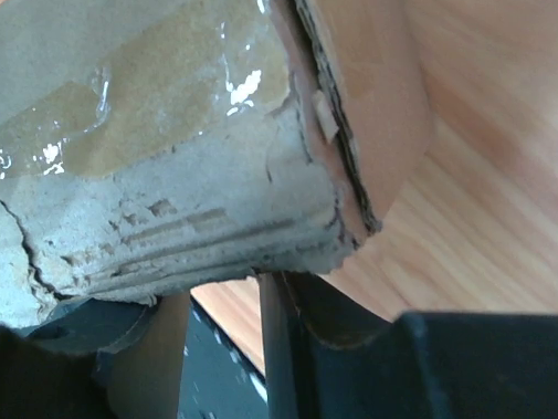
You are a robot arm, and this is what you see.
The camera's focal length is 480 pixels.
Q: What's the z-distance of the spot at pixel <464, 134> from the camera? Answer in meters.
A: Estimated at 0.154 m.
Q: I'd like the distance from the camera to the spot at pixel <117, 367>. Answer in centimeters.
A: Depth: 6.1 cm.
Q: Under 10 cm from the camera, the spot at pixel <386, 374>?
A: yep
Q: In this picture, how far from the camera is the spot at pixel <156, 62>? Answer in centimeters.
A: Maybe 7.3 cm.
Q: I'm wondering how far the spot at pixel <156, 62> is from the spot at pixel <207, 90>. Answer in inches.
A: That's roughly 0.4 in.
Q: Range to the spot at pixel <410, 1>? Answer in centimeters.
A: Maybe 15.1 cm.
